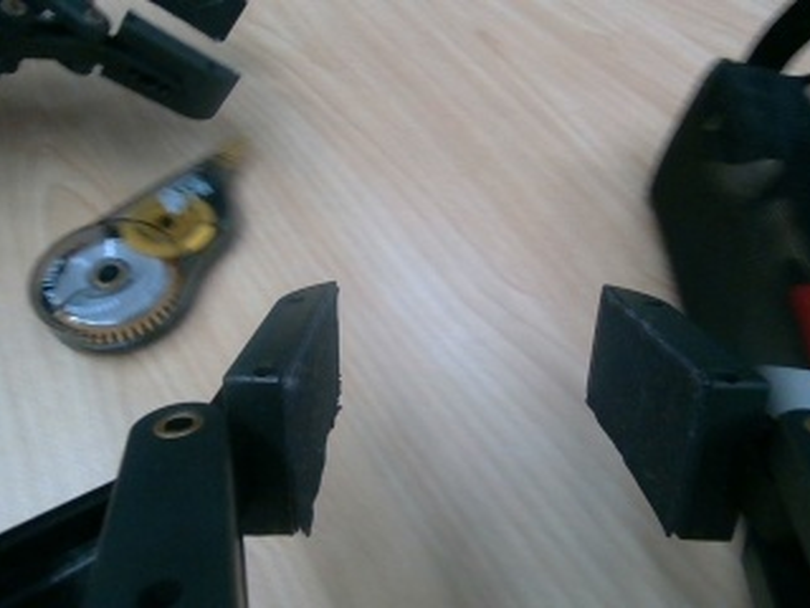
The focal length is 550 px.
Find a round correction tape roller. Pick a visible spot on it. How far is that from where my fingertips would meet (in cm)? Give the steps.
Where the fingertips would meet: at (455, 335), depth ≈ 11.2 cm
Round correction tape roller: at (120, 272), depth ≈ 17.6 cm
Forward = object depth - fingertip depth = 17.6 - 11.2 = 6.4 cm
Right of the fingertips ≈ -10.2 cm
Down from the fingertips ≈ -1.6 cm
Distance = √(forward² + right² + down²) = √(6.4² + (-10.2)² + (-1.6)²) = 12.1 cm
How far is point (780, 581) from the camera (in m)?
0.06
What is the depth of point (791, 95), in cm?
16.2
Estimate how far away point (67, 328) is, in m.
0.17
